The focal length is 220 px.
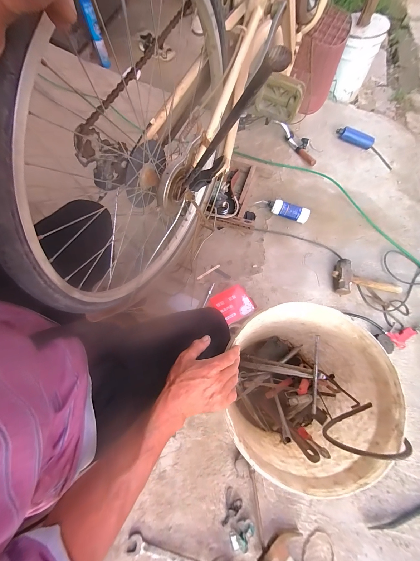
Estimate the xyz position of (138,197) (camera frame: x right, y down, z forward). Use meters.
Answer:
(-0.150, -0.173, 0.458)

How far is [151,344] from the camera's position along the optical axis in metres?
0.51

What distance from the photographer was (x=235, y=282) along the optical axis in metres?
0.86

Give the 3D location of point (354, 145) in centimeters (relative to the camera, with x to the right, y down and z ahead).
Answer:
(83.3, -77.5, 126.0)

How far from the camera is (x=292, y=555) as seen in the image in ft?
1.90

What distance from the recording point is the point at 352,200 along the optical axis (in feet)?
3.58

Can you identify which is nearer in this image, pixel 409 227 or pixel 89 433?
pixel 89 433

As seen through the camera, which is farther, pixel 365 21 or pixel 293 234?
pixel 365 21

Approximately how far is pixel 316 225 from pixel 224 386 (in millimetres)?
896

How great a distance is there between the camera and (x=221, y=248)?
3.021 ft

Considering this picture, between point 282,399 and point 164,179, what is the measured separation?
612mm

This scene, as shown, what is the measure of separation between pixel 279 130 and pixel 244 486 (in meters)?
1.55

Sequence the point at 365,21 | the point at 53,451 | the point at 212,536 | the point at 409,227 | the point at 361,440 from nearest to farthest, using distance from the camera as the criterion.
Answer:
the point at 53,451
the point at 361,440
the point at 212,536
the point at 409,227
the point at 365,21

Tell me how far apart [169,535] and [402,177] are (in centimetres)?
181.8

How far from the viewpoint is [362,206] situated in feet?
3.54

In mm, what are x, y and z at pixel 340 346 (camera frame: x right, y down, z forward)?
(304, 153, 511)

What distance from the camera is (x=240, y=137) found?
123.4 centimetres

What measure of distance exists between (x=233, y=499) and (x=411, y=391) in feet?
2.34

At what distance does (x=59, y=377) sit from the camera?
0.35 m

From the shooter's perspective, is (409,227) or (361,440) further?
(409,227)

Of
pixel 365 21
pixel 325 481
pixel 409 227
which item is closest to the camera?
pixel 325 481

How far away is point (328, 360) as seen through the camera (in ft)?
1.94

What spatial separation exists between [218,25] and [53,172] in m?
0.85
